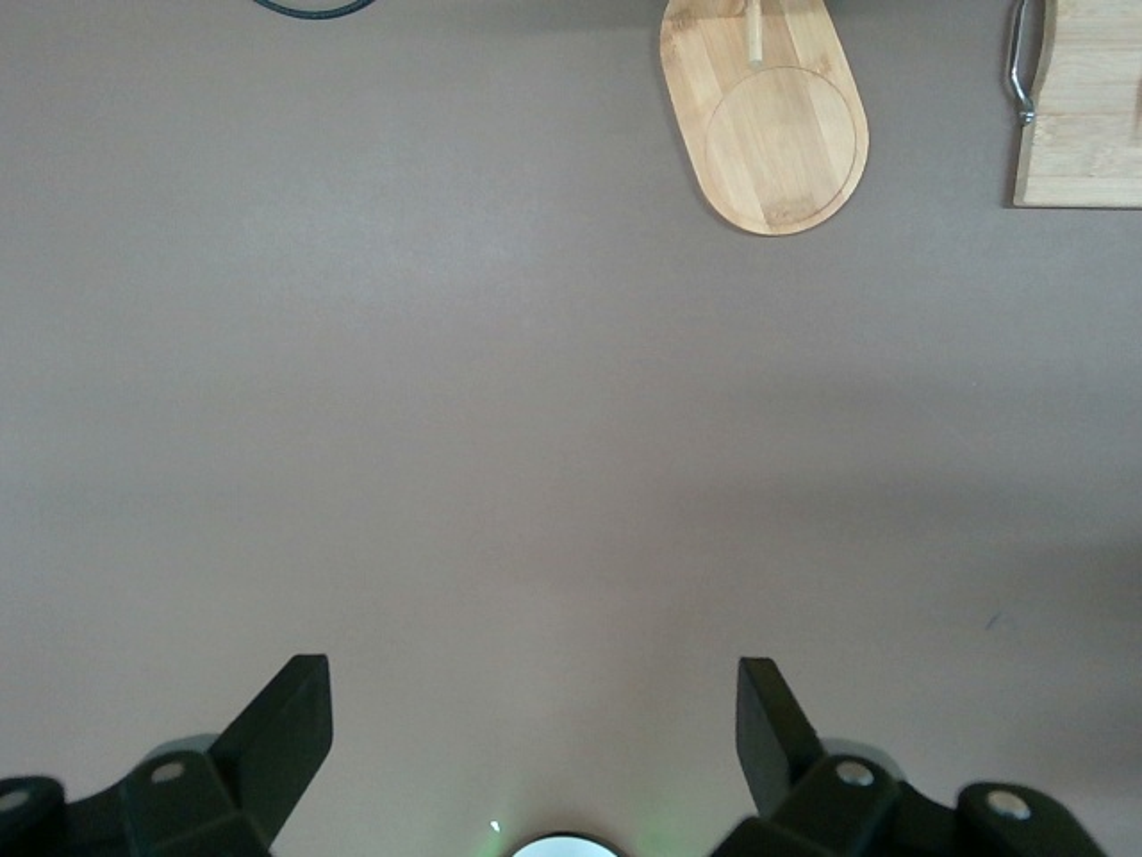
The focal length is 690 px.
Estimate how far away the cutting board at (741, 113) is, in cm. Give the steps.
Actual span ≈ 13.7 cm
Endpoints: (683, 132), (851, 80)
Apparent span = √((851 - 683)² + (132 - 80)²) = 176 px
Depth = focal length · actual span / apparent span = 690 · 13.7 / 176 = 53.7 cm
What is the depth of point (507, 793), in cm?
69.6
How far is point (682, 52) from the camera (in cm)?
54.5
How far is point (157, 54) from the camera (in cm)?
58.5
